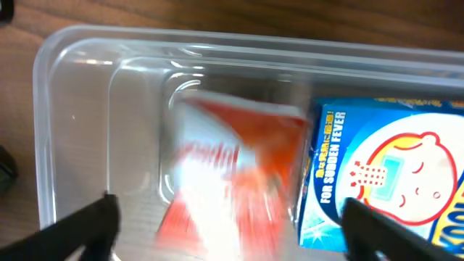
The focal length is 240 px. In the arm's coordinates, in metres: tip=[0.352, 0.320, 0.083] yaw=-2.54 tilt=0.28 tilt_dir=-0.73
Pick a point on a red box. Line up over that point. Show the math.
Red box: pixel (232, 174)
Spot straight below the gripper: (236, 171)
Error right in the image ~ -0.002 m
Error up in the image ~ -0.002 m
Image right, in the arm's axes = (cos(yaw), sin(yaw)) = (cos(-2.54), sin(-2.54)) = (-0.824, -0.566)
Image up, in the arm's axes = (-sin(yaw), cos(yaw)) = (0.566, -0.824)
Move = error right * image right + error up * image up = -0.002 * (-0.824, -0.566) + (-0.002) * (0.566, -0.824) = (0.001, 0.003) m
Goal = tip + move = (0.352, 0.320) + (0.001, 0.003) = (0.353, 0.323) m
Length of the move = sqrt(0.001**2 + 0.003**2) = 0.003 m
Lined up before the move (within 0.02 m)? 0.003 < 0.02, so yes
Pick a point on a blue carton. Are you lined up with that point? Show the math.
Blue carton: pixel (392, 159)
Spot straight below the gripper: (236, 171)
Error right in the image ~ 0.097 m
Error up in the image ~ 0.010 m
Image right, in the arm's axes = (cos(yaw), sin(yaw)) = (cos(-2.54), sin(-2.54)) = (-0.824, -0.566)
Image up, in the arm's axes = (-sin(yaw), cos(yaw)) = (0.566, -0.824)
Move = error right * image right + error up * image up = 0.097 * (-0.824, -0.566) + 0.010 * (0.566, -0.824) = (-0.074, -0.063) m
Goal = tip + move = (0.352, 0.320) + (-0.074, -0.063) = (0.278, 0.257) m
Length of the move = sqrt((-0.074)**2 + (-0.063)**2) = 0.097 m
Lined up (within 0.02 m)? 0.097 >= 0.02, so no
